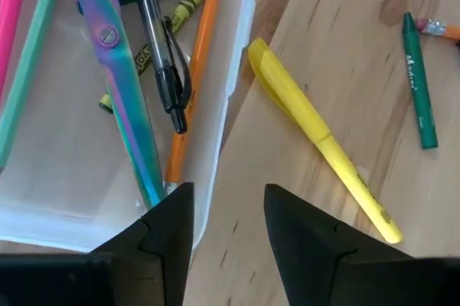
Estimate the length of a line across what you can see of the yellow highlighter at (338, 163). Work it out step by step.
Real span ≈ 13.7 cm
Edges: (250, 45), (397, 242)
Span in the image = √((397 - 250)² + (242 - 45)²) = 246 px
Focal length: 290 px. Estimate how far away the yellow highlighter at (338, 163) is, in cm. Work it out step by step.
Distance = focal length · real span / span in the image = 290 · 13.7 / 246 = 16.2 cm
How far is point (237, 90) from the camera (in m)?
0.160
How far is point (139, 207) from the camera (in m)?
0.143
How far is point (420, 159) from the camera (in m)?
0.177
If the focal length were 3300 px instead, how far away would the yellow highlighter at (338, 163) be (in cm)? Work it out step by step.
Distance = focal length · real span / span in the image = 3300 · 13.7 / 246 = 183.8 cm
